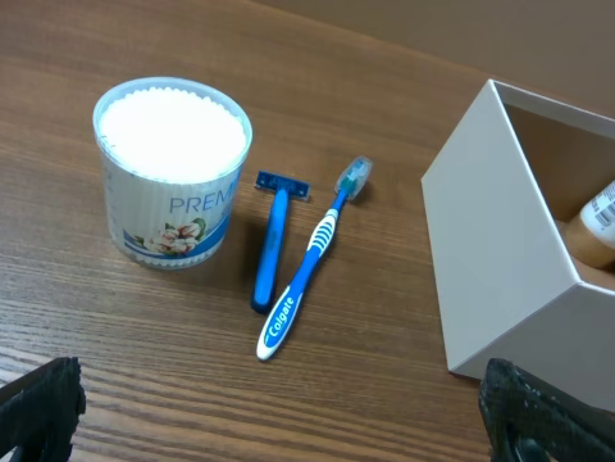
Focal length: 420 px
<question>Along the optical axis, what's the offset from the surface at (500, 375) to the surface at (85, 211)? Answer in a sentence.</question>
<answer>Measured from the camera, the surface at (85, 211) sits behind the surface at (500, 375) by 16.5 cm.</answer>
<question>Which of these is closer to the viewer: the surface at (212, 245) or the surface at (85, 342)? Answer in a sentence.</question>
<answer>From the camera's viewpoint, the closer of the surface at (212, 245) and the surface at (85, 342) is the surface at (85, 342).</answer>
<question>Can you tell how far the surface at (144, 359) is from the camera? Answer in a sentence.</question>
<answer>The estimated depth of the surface at (144, 359) from the camera is 20.7 cm.</answer>
